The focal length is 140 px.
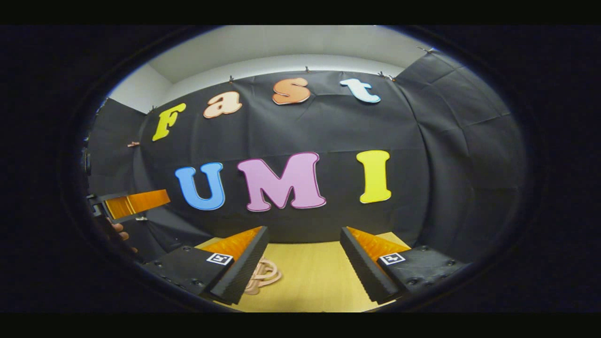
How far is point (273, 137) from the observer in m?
0.566

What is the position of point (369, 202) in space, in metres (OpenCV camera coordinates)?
(0.327, 0.117, 0.611)

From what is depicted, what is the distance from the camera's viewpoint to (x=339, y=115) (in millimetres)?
543

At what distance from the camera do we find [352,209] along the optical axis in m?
0.620

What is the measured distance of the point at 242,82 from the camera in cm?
53.5

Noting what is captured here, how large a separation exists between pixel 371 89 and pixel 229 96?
29.84 inches

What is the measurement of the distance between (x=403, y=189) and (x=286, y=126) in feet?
2.226

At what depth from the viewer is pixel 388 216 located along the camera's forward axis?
0.629m

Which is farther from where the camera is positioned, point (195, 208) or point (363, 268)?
point (195, 208)

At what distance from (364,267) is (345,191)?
554 mm

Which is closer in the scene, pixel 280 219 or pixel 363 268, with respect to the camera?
pixel 363 268

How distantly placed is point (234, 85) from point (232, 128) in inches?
13.35

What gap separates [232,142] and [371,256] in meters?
0.669

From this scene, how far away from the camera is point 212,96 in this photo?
21.06 inches

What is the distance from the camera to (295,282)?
16.20 inches

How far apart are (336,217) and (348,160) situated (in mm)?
295

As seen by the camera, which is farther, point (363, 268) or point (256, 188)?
point (256, 188)

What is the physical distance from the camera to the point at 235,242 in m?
0.101

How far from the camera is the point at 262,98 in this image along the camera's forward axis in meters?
0.549

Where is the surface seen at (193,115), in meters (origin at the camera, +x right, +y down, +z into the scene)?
(-0.622, -0.423, 0.528)

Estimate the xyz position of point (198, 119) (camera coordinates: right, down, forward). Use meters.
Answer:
(-0.575, -0.386, 0.553)
